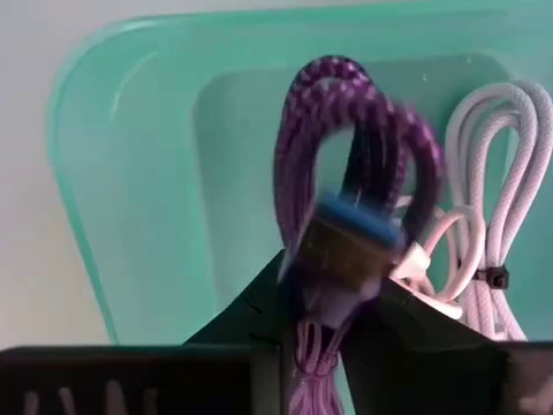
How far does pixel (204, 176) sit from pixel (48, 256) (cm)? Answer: 6.4 centimetres
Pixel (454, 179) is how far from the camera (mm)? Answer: 119 millimetres
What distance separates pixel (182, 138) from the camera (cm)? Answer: 12.1 centimetres
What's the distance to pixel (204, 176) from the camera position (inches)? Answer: 4.9 inches
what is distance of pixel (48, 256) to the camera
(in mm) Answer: 134 millimetres
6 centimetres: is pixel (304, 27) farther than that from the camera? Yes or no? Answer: Yes
